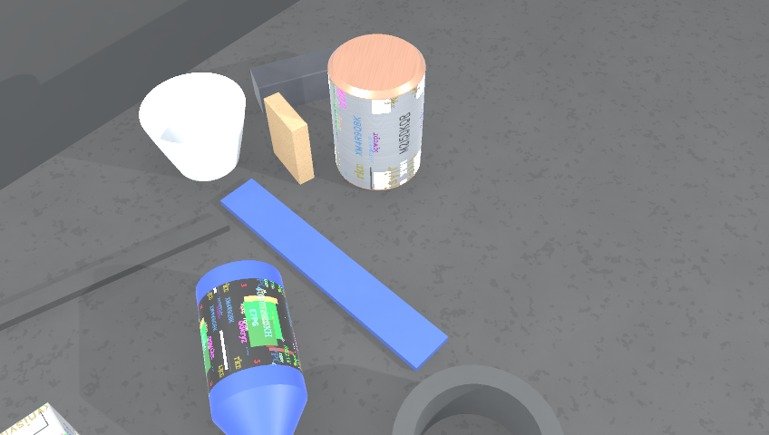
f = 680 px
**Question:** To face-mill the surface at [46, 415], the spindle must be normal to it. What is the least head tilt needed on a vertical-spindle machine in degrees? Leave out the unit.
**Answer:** 1

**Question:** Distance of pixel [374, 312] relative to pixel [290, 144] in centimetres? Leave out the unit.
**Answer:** 15.4

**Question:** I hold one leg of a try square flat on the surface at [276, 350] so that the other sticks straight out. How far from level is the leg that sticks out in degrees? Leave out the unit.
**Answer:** 55

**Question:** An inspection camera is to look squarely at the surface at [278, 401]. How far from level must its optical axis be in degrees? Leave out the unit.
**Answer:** 46

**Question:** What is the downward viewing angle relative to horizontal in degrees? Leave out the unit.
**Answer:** 52

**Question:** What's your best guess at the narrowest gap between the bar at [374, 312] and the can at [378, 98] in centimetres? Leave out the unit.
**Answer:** 5.5

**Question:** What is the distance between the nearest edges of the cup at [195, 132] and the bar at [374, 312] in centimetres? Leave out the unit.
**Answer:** 2.1

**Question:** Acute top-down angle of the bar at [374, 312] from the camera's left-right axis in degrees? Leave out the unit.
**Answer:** 44

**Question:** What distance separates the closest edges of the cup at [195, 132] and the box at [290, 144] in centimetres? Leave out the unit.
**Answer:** 1.5

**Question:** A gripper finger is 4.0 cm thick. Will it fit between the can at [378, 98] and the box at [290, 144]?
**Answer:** Nope.

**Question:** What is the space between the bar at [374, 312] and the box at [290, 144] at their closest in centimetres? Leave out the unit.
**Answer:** 2.6

